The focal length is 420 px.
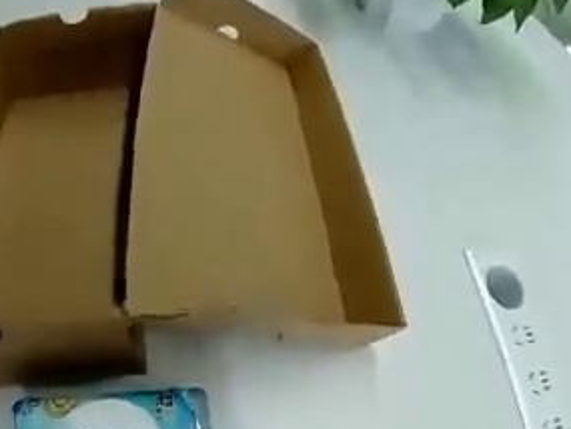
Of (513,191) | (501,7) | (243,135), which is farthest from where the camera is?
(501,7)

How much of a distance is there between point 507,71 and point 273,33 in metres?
0.429

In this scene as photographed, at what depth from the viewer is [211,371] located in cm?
24.4

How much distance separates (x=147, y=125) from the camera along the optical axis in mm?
235

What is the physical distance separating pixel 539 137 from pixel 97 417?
58.3 cm

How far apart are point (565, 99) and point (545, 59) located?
15.3cm

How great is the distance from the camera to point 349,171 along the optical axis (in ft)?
1.026

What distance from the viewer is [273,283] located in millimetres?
248

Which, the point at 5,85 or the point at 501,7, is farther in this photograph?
the point at 501,7

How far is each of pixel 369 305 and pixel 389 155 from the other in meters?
0.180

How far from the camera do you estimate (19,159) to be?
0.314 metres

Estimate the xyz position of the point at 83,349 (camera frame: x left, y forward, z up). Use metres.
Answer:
(0.101, 0.184, -0.061)

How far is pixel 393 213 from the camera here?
0.350 metres

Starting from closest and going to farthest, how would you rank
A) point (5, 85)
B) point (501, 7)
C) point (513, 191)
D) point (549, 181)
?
point (5, 85)
point (513, 191)
point (549, 181)
point (501, 7)

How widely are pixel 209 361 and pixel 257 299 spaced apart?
5.6 cm

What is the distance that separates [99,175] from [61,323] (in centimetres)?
18.2

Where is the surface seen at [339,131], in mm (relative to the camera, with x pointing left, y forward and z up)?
(-42, 334, 68)

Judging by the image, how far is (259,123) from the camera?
1.070 feet

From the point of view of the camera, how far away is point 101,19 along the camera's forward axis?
325 millimetres

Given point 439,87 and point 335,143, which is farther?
point 439,87

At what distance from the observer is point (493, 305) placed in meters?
0.315

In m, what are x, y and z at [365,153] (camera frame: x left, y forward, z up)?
(-0.073, 0.387, 0.058)

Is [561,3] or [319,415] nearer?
[319,415]
